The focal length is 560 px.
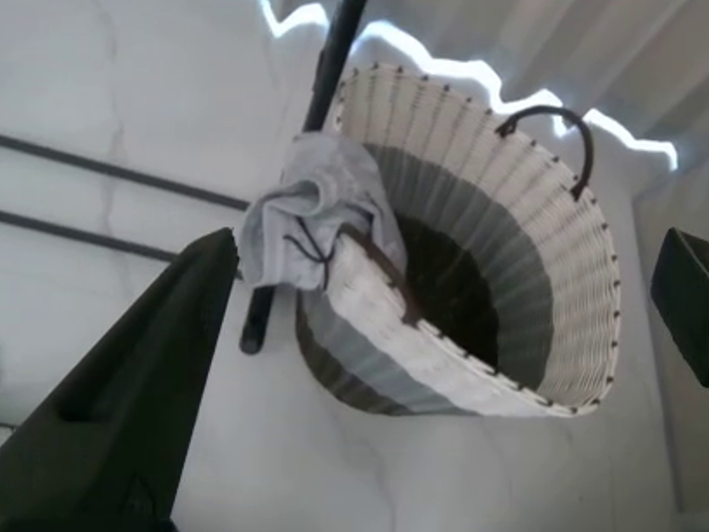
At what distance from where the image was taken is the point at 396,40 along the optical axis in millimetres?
1426

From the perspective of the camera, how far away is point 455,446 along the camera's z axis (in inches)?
40.66

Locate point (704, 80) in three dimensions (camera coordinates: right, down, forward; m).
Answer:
(0.866, -0.460, 1.304)

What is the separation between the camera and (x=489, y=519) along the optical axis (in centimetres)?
99.6

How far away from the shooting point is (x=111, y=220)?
1.047 m

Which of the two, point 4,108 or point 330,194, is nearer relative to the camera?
point 330,194

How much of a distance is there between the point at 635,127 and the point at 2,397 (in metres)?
1.554

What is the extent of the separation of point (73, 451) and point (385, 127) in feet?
2.572

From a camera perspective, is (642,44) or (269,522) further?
(642,44)

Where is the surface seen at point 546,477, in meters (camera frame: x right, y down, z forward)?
(0.372, 0.410, 1.054)

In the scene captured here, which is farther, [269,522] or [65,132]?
[65,132]

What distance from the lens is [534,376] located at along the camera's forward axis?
80.0cm

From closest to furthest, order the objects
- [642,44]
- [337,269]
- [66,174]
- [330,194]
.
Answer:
1. [330,194]
2. [337,269]
3. [66,174]
4. [642,44]

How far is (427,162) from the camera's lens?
2.910 feet

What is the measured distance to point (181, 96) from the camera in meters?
1.205

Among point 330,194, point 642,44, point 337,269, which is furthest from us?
point 642,44

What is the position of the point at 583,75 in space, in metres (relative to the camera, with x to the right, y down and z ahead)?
(0.579, -0.483, 1.366)

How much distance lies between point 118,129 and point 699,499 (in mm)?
1360

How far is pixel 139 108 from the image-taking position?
116.7cm

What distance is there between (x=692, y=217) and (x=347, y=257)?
1.032m

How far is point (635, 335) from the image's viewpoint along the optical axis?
4.089 feet

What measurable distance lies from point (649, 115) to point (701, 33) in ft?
0.874

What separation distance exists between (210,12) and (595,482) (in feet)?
4.333
